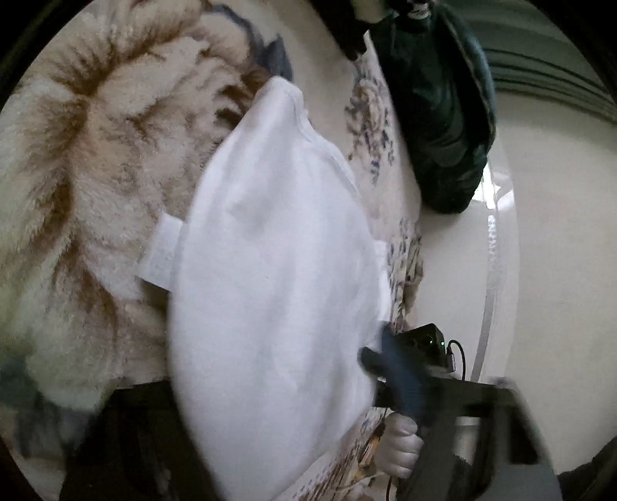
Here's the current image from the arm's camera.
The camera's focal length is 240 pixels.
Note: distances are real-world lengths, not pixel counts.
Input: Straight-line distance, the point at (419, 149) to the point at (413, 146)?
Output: roughly 0.015 m
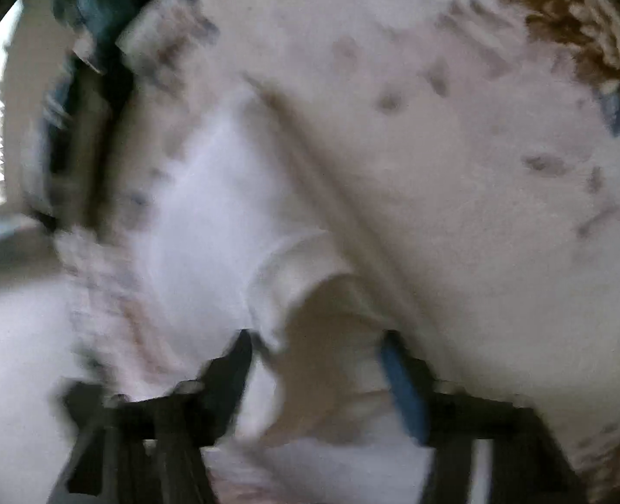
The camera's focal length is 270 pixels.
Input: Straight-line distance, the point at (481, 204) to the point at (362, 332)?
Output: roughly 0.077 m
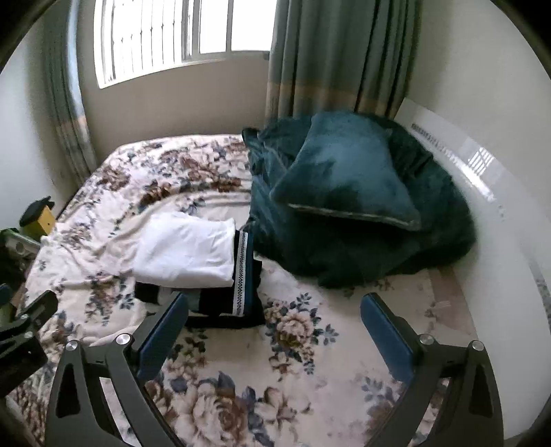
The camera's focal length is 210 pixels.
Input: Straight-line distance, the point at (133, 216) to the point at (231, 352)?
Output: roughly 0.596 m
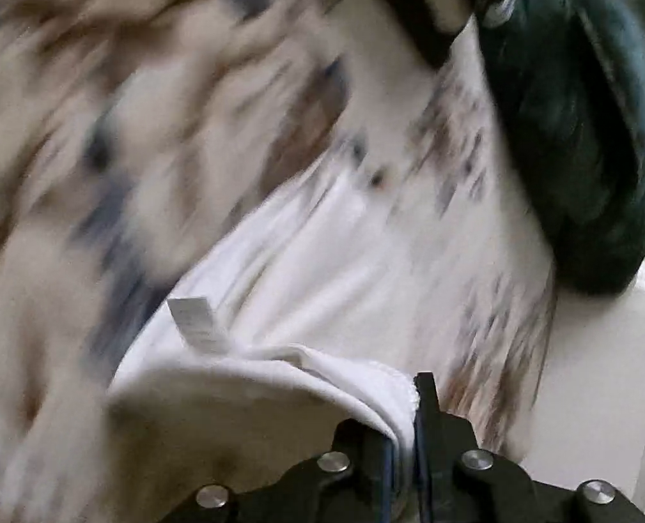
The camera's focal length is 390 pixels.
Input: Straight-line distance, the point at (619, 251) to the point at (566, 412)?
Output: roughly 0.418 m
